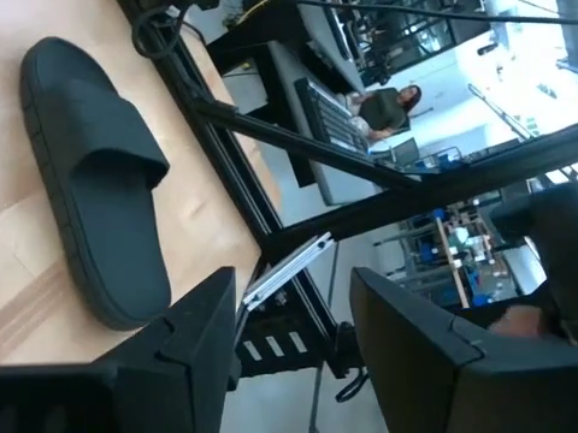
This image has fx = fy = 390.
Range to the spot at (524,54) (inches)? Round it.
153 inches

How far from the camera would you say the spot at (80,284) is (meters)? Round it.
0.27 meters

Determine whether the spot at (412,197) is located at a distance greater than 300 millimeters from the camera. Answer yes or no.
yes

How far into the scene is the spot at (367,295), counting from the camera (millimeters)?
94 millimeters

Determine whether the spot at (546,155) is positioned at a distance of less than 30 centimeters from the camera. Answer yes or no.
no

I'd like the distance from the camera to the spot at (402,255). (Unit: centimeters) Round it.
429 centimeters

